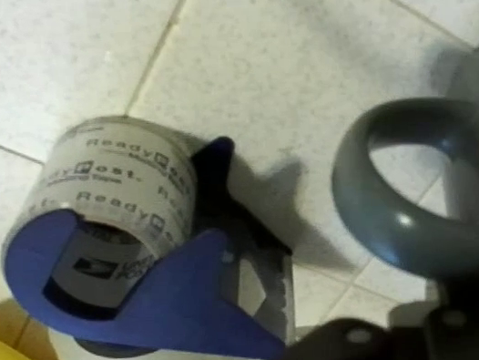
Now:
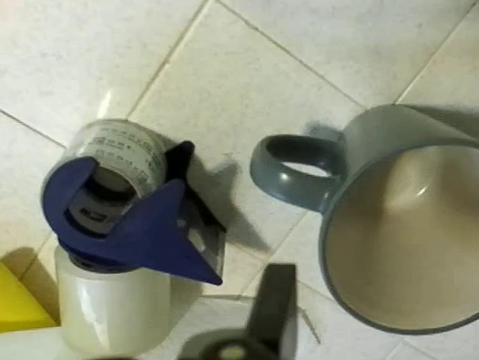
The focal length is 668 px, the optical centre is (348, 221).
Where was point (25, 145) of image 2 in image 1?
out of view
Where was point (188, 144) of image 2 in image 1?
[225, 141]
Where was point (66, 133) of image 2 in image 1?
[40, 143]
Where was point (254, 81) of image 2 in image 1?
[317, 37]
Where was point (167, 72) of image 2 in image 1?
[177, 37]
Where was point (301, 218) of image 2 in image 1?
hidden
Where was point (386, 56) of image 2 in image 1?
out of view
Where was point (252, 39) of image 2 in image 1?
out of view
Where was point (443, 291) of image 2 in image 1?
out of view
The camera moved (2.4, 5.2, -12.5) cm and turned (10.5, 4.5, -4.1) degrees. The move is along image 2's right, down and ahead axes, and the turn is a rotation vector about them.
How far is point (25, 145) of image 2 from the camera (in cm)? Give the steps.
Match in image 1: out of view, so can't triangulate
Depth by eye ≈ 34.3 cm
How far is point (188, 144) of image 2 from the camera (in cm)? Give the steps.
Match in image 1: (225, 141)
Lens distortion: small
Without the rotation = (225, 141) rotated by (-10.5, -4.5, 4.1) degrees = (172, 253)
Shift in y = 253 − 144 = 109 px
Pixels from centre = 253 − 221 = 32 px
Depth = (focal length × move down − pixels from centre × move ahead) / shift = (668 × 5.2 − 32 × (-12.5)) / 109 = (3473.6 − (-400)) / 109 = 3873.6 / 109 = 35.5 cm
